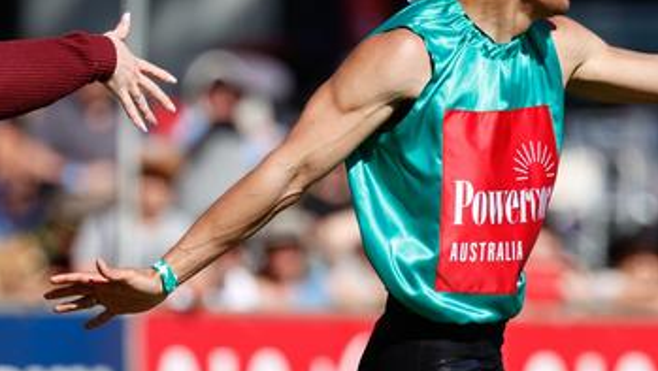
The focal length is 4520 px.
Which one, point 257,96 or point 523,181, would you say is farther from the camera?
point 257,96

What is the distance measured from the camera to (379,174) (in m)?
10.5

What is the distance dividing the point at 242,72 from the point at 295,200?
2001 centimetres

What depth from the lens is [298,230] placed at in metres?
21.5

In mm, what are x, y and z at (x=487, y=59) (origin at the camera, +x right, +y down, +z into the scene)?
(366, -292, 10445)

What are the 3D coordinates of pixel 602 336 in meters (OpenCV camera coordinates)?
(1.07, 0.59, 17.71)

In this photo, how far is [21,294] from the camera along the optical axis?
20.1 meters

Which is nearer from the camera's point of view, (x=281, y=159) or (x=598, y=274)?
(x=281, y=159)

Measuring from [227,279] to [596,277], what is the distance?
2588 millimetres

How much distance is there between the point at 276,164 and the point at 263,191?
2.7 inches

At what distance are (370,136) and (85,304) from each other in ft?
2.50

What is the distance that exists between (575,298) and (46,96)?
9.44m

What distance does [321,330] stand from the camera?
59.0ft

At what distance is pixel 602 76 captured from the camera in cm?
1108

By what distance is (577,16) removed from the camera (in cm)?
3359

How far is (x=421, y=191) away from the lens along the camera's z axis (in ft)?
34.0

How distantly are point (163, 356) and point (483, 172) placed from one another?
311 inches

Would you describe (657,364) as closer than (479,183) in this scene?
No

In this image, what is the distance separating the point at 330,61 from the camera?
3709 cm

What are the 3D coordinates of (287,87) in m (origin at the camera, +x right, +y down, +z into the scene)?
(-0.32, -0.75, 34.49)

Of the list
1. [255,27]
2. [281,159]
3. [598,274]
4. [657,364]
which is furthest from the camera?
[255,27]

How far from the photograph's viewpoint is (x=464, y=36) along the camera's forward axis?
10.4m

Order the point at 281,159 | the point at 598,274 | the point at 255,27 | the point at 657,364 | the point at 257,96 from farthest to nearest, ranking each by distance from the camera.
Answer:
the point at 255,27
the point at 257,96
the point at 598,274
the point at 657,364
the point at 281,159
